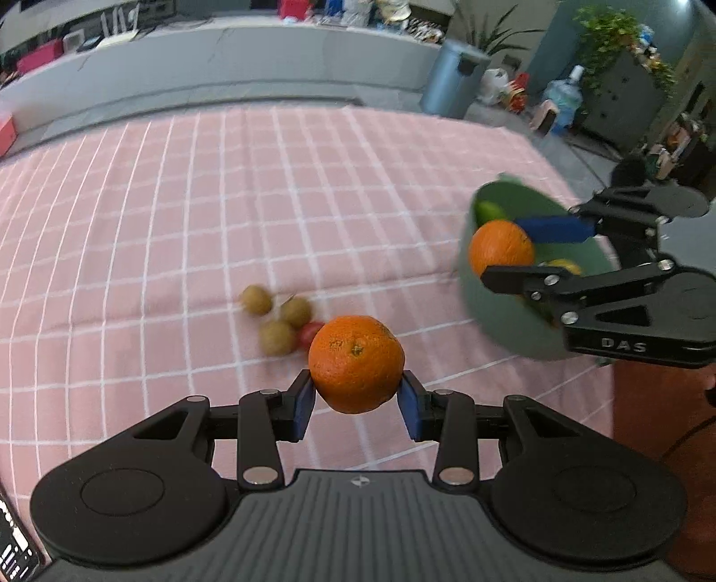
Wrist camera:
What distance is the spot at <279, 319> from the camera at, in centimeters? -> 24.8 centimetres
how far is the spot at <128, 423> from the spot at <279, 319> in real life
Measure in centimeters. -> 14.5 centimetres
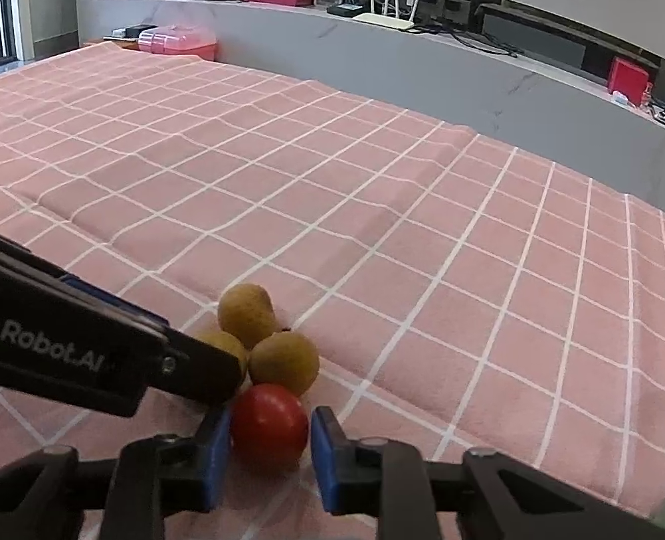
What distance is the spot at <456, 430> from the camera at, in centimeters? -> 18.3 centimetres
how far is the spot at <626, 323> from the spot at <462, 450> in real life
Measure in centimeters. -> 15.3 centimetres
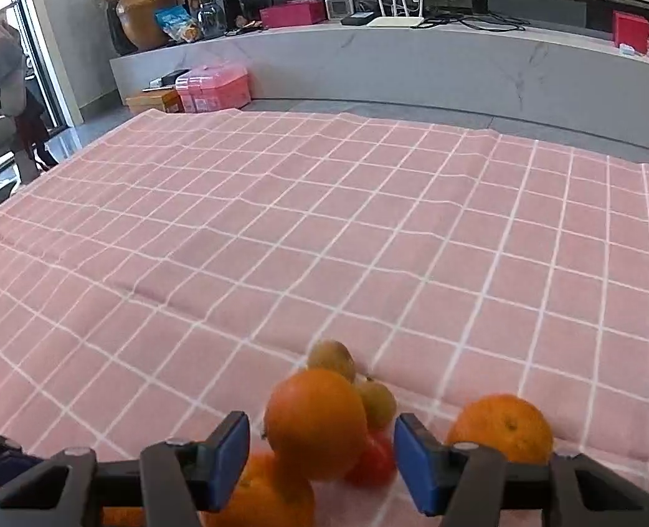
What distance is the spot at <4, 35> from the camera at, in centimeters? -> 107.3 centimetres
how far is the spot at <402, 94> from the spot at <556, 134> in real life
Measure in centimeters. -> 58.3 centimetres
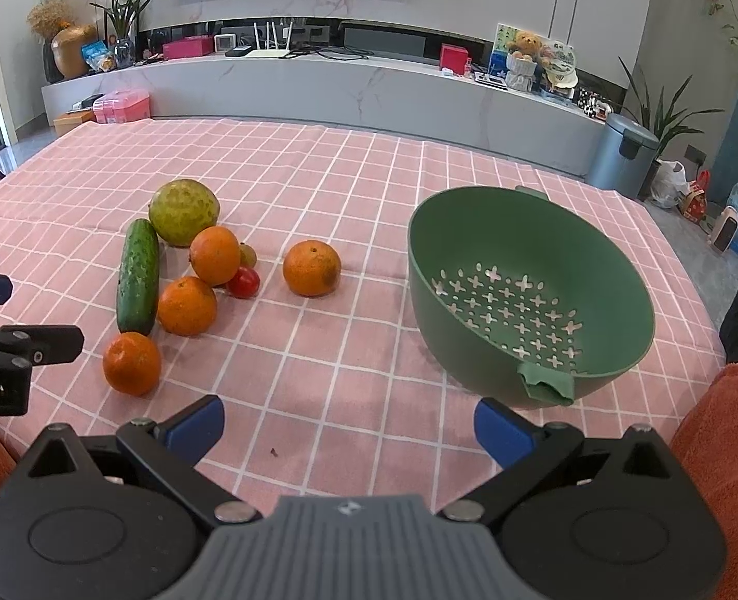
What distance is the spot at <619, 395> from the camera at, in centimeters? -> 27.3 centimetres
how far is the spot at <311, 455> from the spot at <619, 395> in real life
Measure in centimeters. -> 25.4 centimetres
